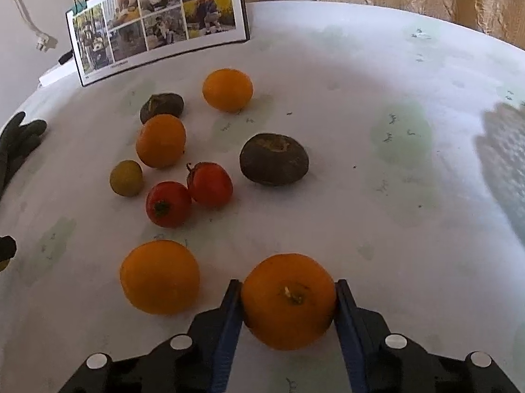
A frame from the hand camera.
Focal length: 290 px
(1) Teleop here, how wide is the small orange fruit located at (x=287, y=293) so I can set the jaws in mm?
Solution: 35 mm
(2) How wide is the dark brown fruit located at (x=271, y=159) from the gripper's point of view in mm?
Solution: 40 mm
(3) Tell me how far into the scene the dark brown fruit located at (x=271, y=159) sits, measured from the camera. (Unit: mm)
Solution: 160 mm
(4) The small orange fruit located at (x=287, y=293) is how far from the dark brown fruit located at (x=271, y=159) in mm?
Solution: 85 mm
